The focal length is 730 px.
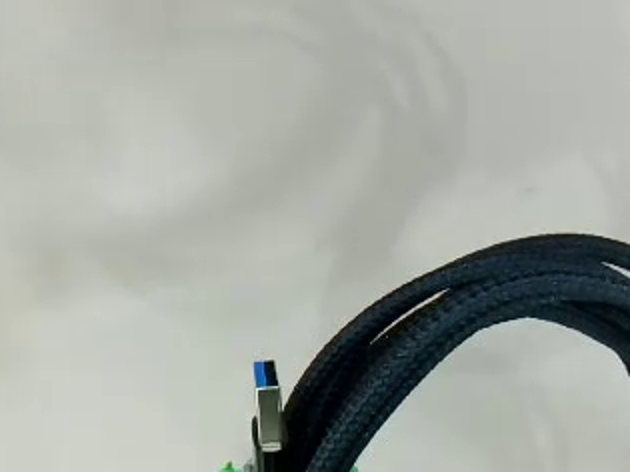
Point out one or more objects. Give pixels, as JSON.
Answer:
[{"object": "blue-tipped USB plug", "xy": [267, 401]}]

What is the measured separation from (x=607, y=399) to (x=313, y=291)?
12.8 centimetres

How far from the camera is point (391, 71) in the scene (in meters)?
0.23

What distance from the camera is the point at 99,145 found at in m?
0.23

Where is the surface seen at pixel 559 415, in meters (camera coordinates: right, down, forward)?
(0.097, 0.069, 0.269)

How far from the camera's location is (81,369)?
0.808ft

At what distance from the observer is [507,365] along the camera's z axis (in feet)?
0.85

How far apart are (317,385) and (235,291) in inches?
4.39

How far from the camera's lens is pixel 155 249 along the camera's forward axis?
236 mm

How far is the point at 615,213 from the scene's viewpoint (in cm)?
24.7

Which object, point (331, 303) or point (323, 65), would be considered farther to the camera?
point (331, 303)

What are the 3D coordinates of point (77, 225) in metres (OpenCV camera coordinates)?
(-0.078, -0.005, 0.232)

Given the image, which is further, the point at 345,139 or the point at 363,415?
the point at 345,139

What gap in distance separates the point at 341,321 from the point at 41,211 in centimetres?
10.9

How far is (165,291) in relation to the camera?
24.1cm

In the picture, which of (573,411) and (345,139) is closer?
(345,139)

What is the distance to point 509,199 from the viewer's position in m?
0.24

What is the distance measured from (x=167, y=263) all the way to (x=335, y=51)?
0.289 ft
